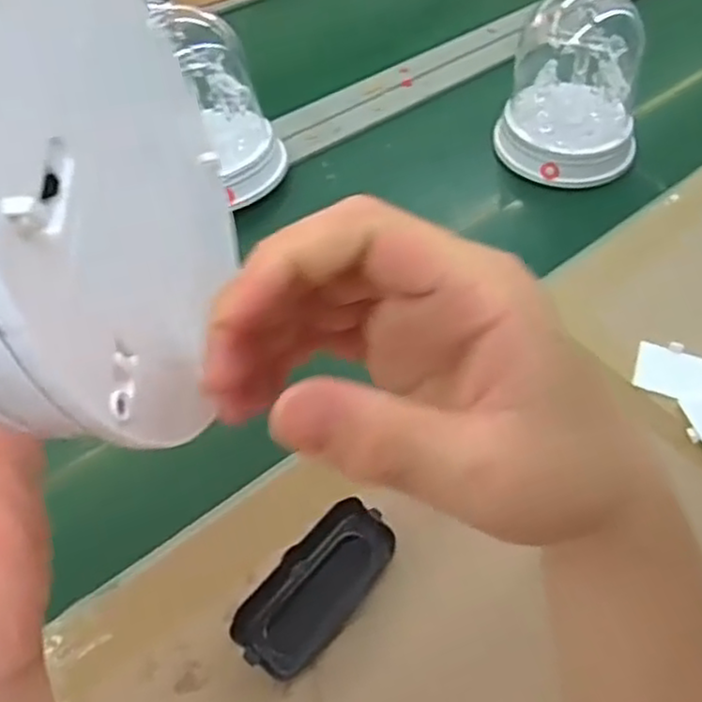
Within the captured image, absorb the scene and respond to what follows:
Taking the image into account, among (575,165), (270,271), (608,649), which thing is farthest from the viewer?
(575,165)

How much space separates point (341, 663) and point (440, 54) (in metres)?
0.720

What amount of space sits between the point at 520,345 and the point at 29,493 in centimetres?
16.4

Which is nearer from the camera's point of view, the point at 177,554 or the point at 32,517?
the point at 32,517

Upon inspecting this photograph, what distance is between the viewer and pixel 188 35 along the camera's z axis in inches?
26.18

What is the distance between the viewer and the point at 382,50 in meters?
1.477

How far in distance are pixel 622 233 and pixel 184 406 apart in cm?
51.1

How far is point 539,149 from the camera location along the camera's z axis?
695 mm

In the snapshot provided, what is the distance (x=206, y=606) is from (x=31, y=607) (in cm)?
26.4

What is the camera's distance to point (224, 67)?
26.29 inches

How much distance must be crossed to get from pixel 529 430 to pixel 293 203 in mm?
592

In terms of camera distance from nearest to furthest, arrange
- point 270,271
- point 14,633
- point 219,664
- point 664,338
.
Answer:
point 270,271 < point 14,633 < point 219,664 < point 664,338

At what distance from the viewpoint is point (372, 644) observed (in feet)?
1.486

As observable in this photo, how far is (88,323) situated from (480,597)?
0.341 meters

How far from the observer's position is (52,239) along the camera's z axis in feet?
0.520

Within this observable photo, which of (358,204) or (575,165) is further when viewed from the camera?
(575,165)

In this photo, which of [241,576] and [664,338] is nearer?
[241,576]

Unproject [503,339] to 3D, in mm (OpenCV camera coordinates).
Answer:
(42, -4, 184)

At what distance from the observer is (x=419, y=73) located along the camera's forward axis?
2.730ft

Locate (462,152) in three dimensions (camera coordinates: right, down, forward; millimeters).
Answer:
(131, -234, 765)

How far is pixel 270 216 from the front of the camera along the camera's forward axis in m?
0.729

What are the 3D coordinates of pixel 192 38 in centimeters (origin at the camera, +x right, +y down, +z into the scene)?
(-16.1, -32.1, 66.7)

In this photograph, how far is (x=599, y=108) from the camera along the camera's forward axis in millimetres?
698
